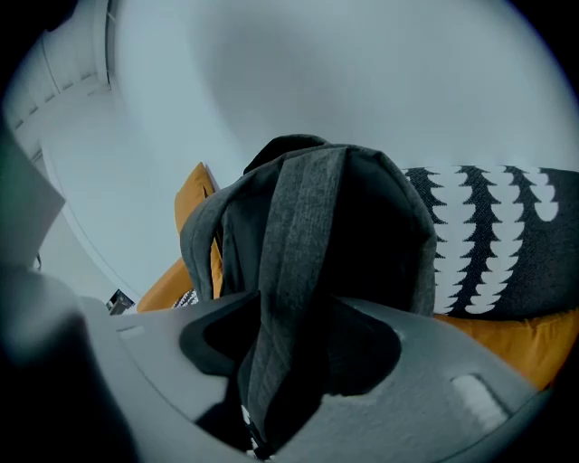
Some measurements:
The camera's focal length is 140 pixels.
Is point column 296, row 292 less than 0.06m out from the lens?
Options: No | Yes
No
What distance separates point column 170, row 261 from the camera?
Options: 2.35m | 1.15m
1.15m
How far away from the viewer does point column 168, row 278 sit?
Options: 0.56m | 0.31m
0.56m
